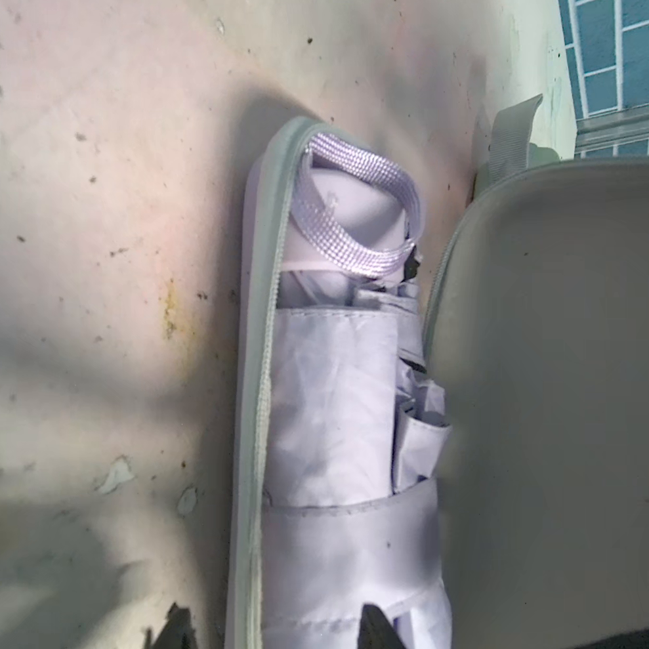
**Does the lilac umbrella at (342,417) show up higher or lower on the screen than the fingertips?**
higher

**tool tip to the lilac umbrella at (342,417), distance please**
4.5 centimeters

